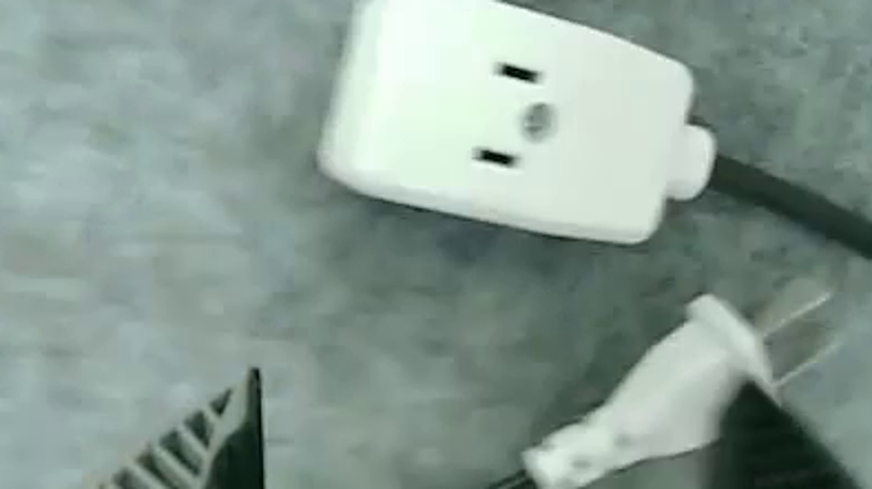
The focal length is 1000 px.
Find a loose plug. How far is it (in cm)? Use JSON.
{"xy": [673, 390], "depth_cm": 15.6}
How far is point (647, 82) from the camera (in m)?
0.15
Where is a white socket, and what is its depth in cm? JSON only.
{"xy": [507, 111], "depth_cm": 14.1}
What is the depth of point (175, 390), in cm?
15.9
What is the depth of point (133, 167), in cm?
15.4
